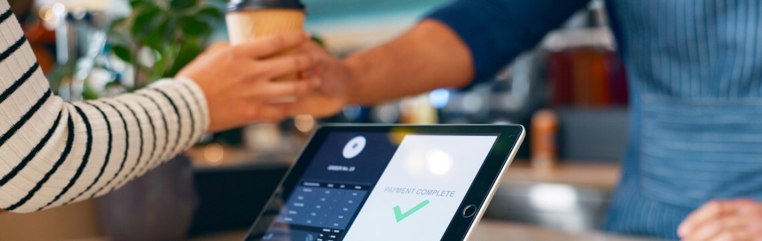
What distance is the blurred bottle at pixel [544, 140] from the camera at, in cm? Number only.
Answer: 278.9
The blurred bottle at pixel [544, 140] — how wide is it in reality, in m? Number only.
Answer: 0.065
